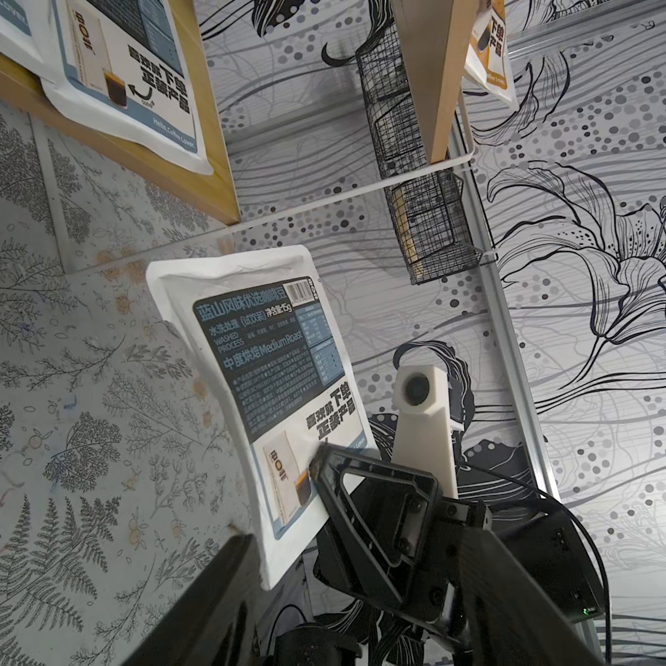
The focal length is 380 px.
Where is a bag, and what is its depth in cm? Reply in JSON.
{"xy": [246, 308], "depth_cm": 17.4}
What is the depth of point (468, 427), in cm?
68.5
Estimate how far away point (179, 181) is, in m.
0.239
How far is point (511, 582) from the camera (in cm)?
7.1
